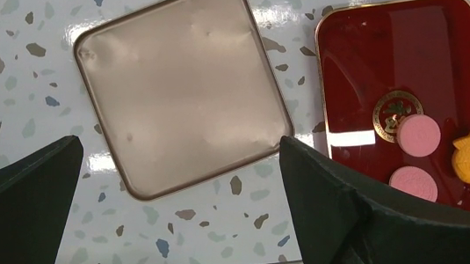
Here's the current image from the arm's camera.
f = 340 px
Is the gripper going to be short of the lid at column 175, row 92 even after moving 30 cm in the direction it points?
a. No b. Yes
=> a. No
Is the lid at column 175, row 92 to the gripper's left or to its right?
a. left b. right
=> a. left
